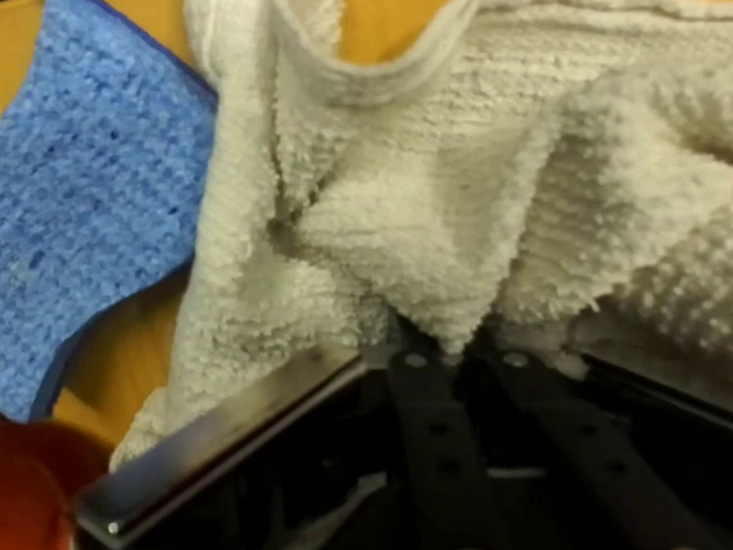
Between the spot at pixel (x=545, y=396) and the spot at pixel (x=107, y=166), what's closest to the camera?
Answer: the spot at pixel (x=545, y=396)
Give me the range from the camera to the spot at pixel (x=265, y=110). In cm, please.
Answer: 13.6 centimeters
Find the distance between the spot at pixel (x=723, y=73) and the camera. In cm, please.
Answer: 12.2 centimeters
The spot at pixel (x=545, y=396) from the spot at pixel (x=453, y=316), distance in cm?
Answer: 2.9 centimeters
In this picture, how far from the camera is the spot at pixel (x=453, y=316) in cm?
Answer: 13.2 centimeters
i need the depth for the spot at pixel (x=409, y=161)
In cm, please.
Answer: 14.0 centimeters
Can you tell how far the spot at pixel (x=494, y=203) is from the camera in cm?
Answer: 13.0 centimeters
